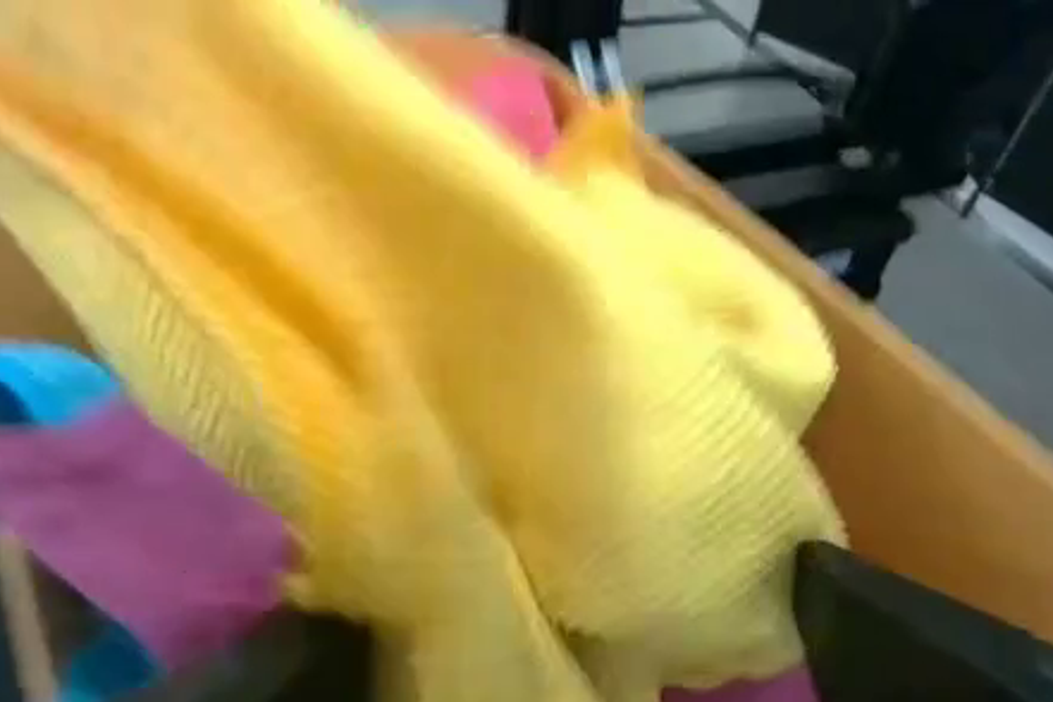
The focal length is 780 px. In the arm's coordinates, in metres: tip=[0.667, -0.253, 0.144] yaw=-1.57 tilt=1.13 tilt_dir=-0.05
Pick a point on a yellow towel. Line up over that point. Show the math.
Yellow towel: at (485, 407)
Going straight down, the gripper lands at: (608, 571)
Offset right in the image: about -0.018 m
Offset up in the image: about 0.005 m
Image right, in the arm's axes = (cos(yaw), sin(yaw)) = (cos(-1.57), sin(-1.57)) = (0.001, -1.000)
Image up, in the arm's axes = (-sin(yaw), cos(yaw)) = (1.000, 0.001)
Move = offset right * image right + offset up * image up = -0.018 * (0.001, -1.000) + 0.005 * (1.000, 0.001) = (0.005, 0.018) m
Goal = tip + move = (0.667, -0.253) + (0.005, 0.018) = (0.672, -0.235) m
Distance to move = sqrt(0.005^2 + 0.018^2) = 0.019 m
Lined up to begin with (within 0.02 m)? 0.019 < 0.02, so yes
